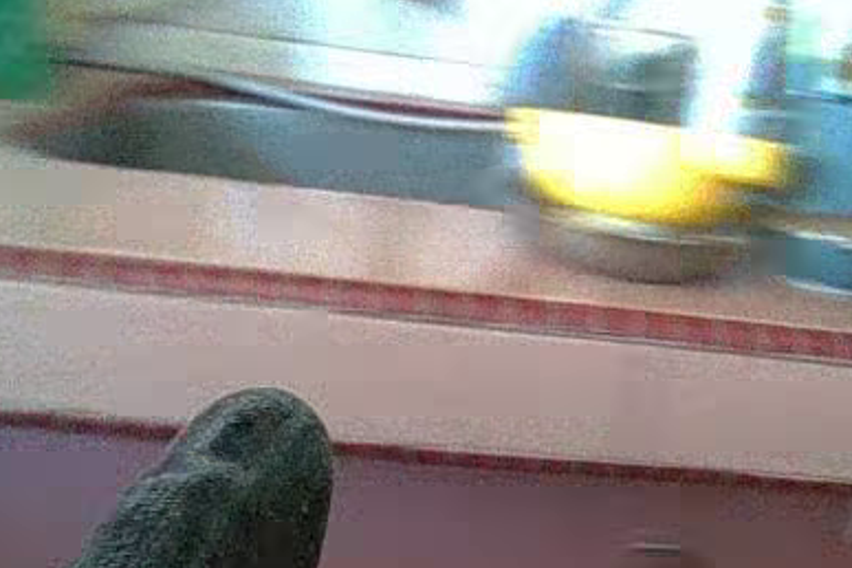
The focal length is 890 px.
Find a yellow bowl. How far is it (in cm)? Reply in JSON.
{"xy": [610, 166], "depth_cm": 41.3}
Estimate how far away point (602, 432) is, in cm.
40.9
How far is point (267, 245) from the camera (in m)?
0.412
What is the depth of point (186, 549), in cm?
6.8
